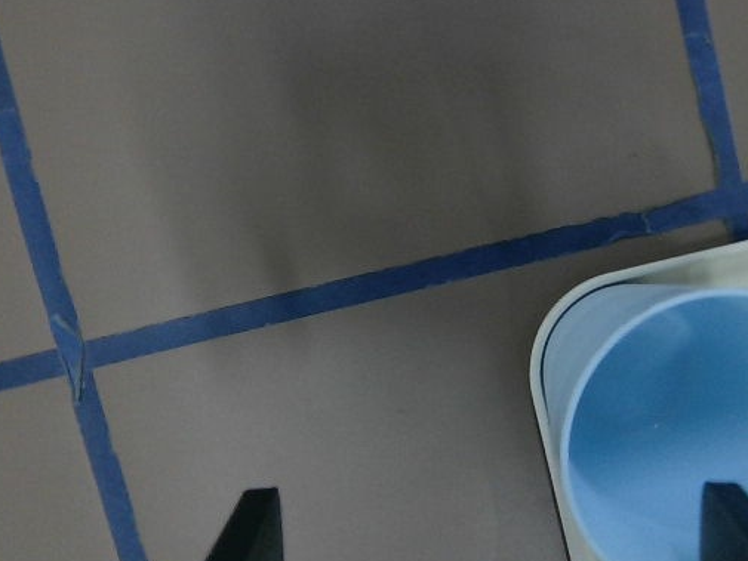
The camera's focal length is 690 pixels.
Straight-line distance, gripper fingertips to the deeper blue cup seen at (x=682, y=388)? About 10.1 centimetres from the deeper blue cup seen at (x=682, y=388).
